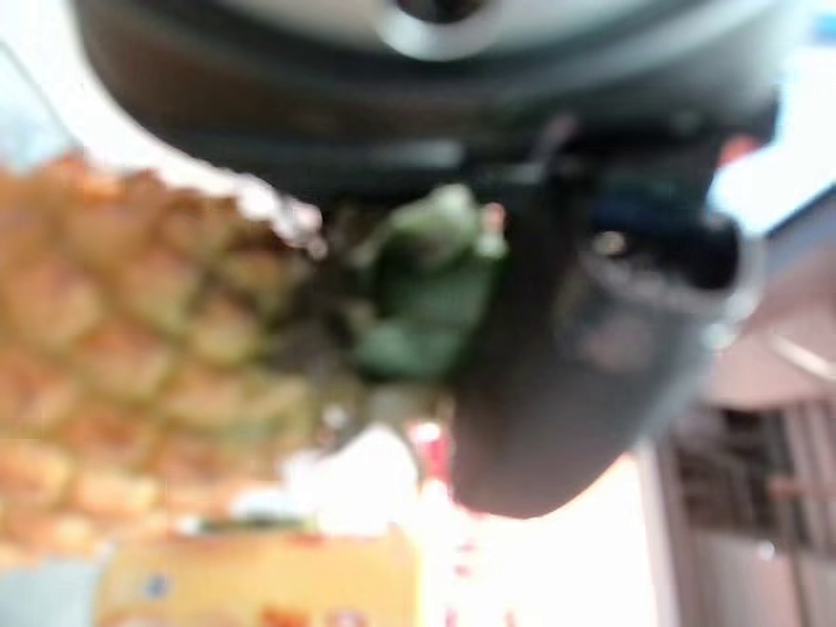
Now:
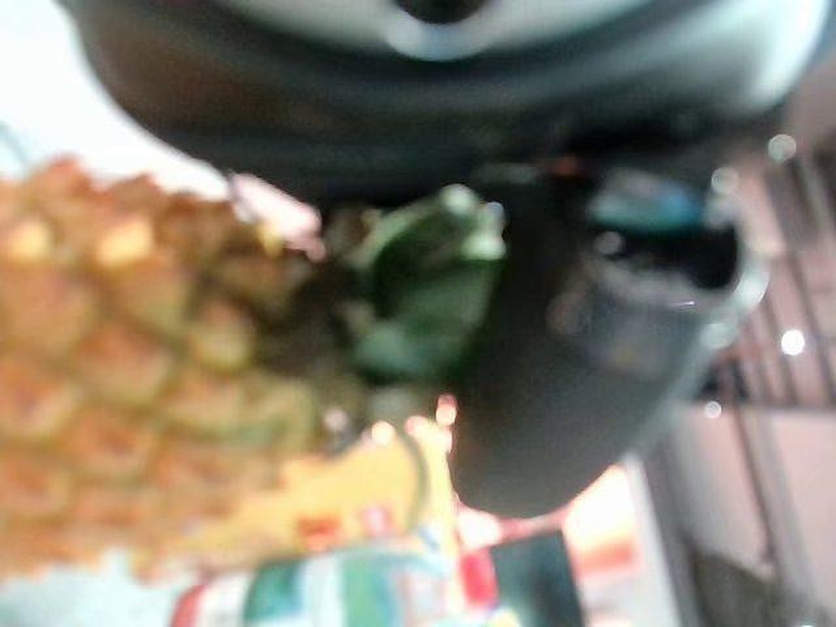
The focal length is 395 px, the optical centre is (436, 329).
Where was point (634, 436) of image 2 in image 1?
on the gripper
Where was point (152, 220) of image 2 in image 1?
moved
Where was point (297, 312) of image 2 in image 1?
moved
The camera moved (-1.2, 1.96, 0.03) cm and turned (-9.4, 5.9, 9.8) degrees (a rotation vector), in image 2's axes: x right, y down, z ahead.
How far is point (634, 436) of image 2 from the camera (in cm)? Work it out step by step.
Same point in image 1: it moves with the camera, so can't triangulate
Depth ≈ 6.5 cm
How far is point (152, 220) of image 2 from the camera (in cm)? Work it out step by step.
Same point in image 1: it moved, so can't triangulate
Depth ≈ 9.2 cm
